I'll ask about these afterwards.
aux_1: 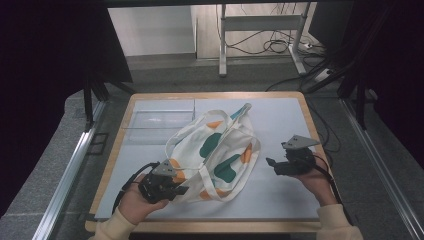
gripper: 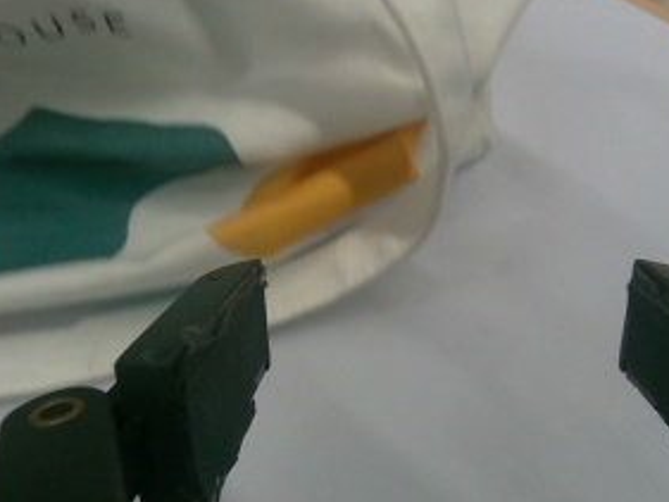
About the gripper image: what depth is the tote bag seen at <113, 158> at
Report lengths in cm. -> 20.9 centimeters
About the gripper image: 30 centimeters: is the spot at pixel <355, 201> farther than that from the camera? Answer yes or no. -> no
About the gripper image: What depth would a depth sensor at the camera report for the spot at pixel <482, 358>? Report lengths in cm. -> 19.2 centimeters
